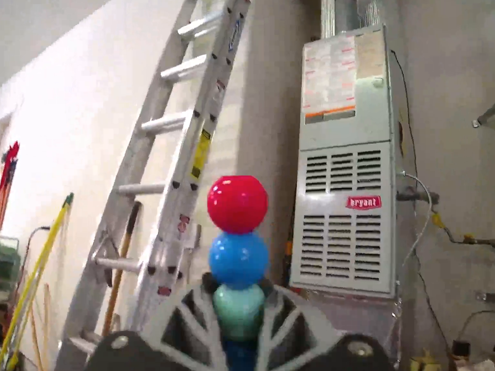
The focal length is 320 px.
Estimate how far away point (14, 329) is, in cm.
187.3
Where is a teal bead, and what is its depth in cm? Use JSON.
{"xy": [238, 309], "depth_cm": 10.0}
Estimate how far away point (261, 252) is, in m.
0.105
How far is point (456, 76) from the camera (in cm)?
161.5
